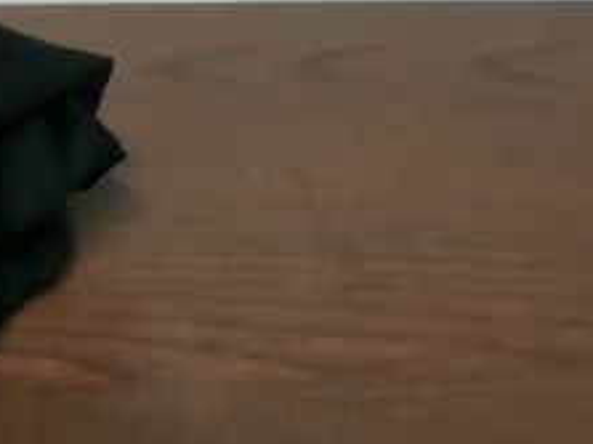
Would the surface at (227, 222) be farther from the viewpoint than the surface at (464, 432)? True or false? True.
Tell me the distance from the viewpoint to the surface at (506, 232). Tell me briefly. 15.7 inches from the camera.
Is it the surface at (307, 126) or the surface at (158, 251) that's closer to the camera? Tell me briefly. It looks like the surface at (158, 251) is nearer.
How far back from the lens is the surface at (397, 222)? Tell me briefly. 15.8 inches from the camera.
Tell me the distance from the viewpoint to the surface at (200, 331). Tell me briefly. It's 13.6 inches away.
